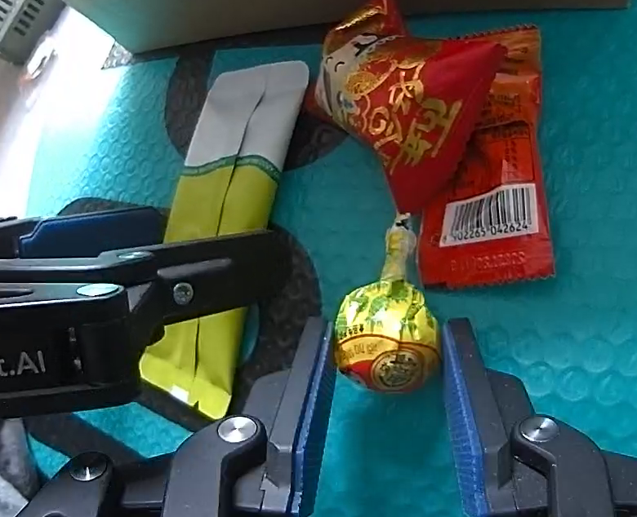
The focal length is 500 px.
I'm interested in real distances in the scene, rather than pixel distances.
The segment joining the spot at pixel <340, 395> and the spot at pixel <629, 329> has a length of 8.0 cm.
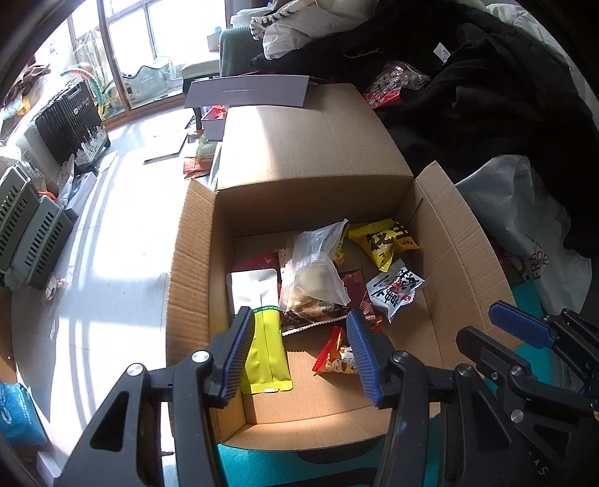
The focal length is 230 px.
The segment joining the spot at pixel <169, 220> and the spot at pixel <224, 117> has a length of 59.7 cm.
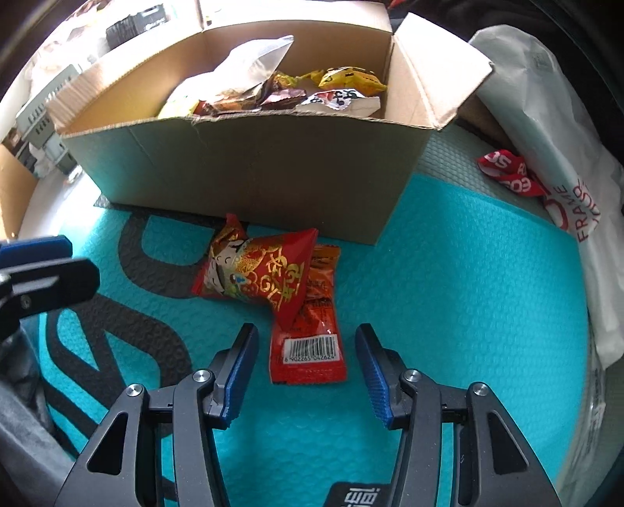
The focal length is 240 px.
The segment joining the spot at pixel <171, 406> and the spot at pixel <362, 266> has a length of 12.0 cm.
